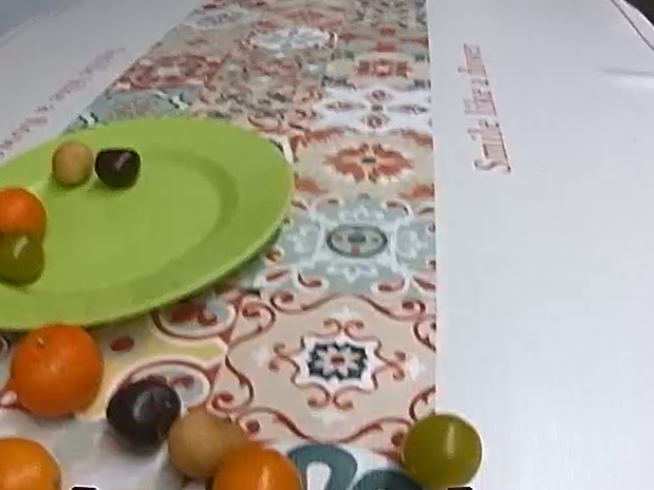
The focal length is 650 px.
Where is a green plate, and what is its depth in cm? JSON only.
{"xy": [157, 231], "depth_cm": 35.7}
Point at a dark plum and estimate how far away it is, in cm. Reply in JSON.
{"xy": [144, 413], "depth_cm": 24.0}
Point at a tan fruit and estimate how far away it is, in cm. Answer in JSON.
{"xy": [204, 443], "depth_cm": 22.5}
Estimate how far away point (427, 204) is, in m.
0.368
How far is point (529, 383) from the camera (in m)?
0.259
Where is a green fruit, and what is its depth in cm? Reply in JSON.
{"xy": [443, 450], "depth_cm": 21.3}
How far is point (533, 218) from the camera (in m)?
0.350
